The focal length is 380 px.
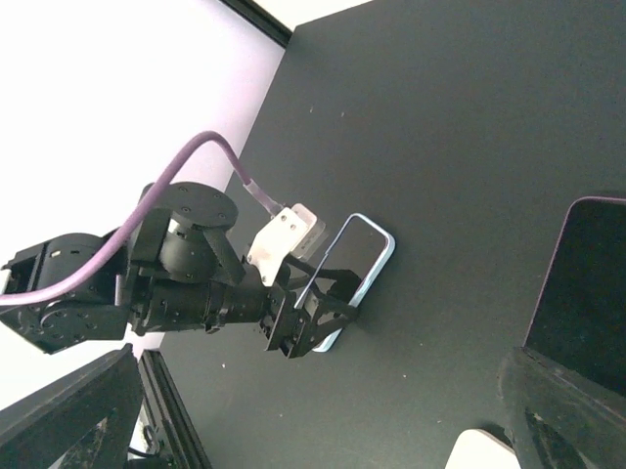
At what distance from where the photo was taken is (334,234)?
472mm

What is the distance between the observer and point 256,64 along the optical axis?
77.6cm

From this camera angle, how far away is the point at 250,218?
64.5 cm

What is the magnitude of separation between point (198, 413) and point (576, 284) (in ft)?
1.764

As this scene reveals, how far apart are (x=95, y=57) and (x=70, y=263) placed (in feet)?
1.660

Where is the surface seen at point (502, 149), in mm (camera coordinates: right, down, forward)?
(170, -76, 335)

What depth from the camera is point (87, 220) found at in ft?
2.236

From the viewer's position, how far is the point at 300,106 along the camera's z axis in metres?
0.635

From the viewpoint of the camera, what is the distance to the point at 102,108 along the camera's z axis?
65.3 centimetres

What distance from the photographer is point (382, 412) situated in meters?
0.345

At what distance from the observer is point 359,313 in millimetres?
401

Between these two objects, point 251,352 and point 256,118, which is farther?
point 256,118

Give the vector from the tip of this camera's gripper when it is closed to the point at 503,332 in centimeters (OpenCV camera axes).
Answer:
(14.4, 4.0, 19.2)

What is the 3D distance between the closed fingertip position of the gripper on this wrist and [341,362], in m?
0.321

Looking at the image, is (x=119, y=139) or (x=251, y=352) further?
(x=119, y=139)

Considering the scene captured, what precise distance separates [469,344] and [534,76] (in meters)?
0.239

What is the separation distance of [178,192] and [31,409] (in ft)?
0.792

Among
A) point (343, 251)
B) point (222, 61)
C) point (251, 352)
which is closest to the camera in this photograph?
point (343, 251)

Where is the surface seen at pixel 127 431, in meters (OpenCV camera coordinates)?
(-0.042, 0.045, 0.088)

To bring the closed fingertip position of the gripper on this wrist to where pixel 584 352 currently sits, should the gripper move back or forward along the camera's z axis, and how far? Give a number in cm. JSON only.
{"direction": "forward", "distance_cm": 14.7}

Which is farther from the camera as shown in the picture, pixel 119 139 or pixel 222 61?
pixel 222 61

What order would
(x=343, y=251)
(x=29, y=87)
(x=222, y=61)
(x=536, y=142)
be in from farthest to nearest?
(x=222, y=61) → (x=29, y=87) → (x=343, y=251) → (x=536, y=142)

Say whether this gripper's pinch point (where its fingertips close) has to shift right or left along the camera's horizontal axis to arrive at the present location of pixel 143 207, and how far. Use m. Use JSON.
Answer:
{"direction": "left", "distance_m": 0.116}

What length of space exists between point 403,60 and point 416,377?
1.213 feet

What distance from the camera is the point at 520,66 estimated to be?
13.59 inches

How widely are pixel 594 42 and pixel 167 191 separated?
0.356 meters

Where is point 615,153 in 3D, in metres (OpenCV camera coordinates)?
(0.217, -0.058, 0.267)
